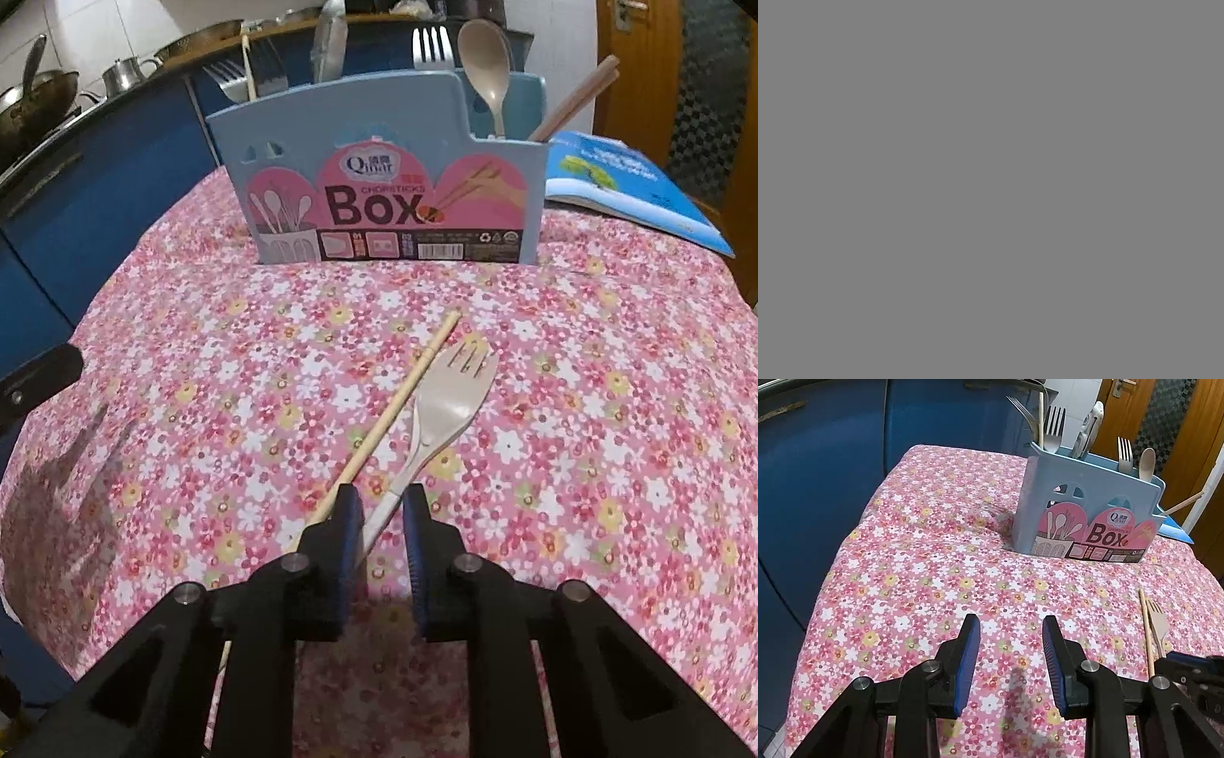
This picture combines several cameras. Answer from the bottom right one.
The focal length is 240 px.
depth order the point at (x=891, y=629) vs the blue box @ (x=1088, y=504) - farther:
the blue box @ (x=1088, y=504)
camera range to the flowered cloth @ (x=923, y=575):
21 centimeters
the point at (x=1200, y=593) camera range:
25 centimeters
